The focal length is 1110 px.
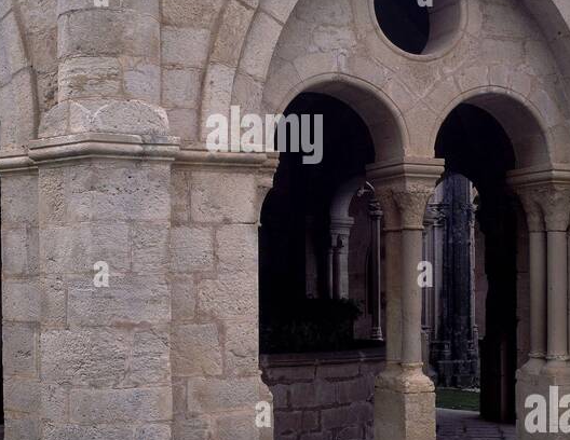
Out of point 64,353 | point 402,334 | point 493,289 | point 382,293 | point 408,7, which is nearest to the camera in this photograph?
point 64,353

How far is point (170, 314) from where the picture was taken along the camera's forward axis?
23.8 ft

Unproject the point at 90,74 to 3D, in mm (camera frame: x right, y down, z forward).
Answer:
(-1226, -913, 6914)

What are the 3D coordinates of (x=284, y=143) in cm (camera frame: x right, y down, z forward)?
(-1, -103, 1497)

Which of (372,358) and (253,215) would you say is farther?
(372,358)

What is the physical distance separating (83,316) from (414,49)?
20.5 feet

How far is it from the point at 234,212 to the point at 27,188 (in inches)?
56.7

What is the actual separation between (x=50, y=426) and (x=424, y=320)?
13.4 m

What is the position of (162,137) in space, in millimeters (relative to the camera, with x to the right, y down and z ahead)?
(-781, -527, 7020)

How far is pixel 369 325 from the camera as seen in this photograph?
2057 cm

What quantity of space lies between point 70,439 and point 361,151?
8909 mm

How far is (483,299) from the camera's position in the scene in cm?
2382

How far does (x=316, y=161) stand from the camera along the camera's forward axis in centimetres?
1579

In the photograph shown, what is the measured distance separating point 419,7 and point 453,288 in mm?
8635

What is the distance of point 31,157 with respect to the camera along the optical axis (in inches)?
283

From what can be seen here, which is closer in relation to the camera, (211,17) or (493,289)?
(211,17)

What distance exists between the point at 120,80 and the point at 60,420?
2176mm

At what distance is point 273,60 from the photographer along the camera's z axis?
8.28 m

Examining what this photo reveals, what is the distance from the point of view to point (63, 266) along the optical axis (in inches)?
276

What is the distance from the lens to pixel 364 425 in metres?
12.1

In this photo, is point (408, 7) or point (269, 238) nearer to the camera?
point (408, 7)

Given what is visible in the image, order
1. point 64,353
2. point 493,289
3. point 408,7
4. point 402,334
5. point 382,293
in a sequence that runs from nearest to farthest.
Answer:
1. point 64,353
2. point 402,334
3. point 408,7
4. point 493,289
5. point 382,293

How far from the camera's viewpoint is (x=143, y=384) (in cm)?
697
